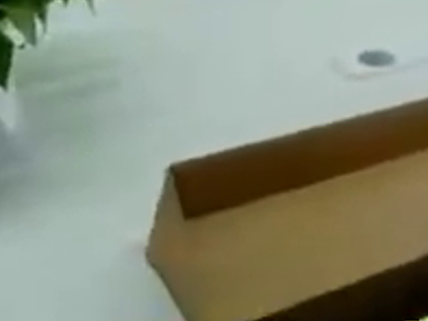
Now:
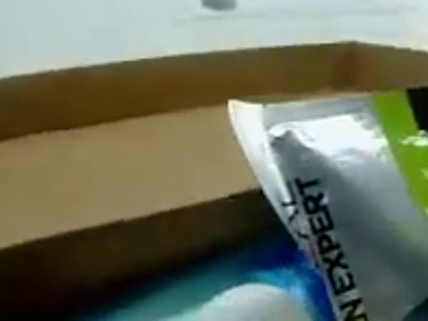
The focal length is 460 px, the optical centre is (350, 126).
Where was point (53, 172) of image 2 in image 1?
[281, 238]
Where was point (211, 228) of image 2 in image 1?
out of view
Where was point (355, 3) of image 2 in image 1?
out of view
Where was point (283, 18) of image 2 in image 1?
out of view
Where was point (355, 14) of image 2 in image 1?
out of view
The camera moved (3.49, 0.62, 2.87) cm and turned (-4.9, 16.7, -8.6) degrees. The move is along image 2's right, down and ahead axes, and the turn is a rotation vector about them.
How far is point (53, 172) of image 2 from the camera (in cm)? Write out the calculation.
Match in image 1: (281, 238)
Lens distortion: too large to triangulate
Depth by eye: about 19.0 cm
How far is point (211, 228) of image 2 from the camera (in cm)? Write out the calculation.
Match in image 1: out of view, so can't triangulate
Depth by eye: about 18.1 cm
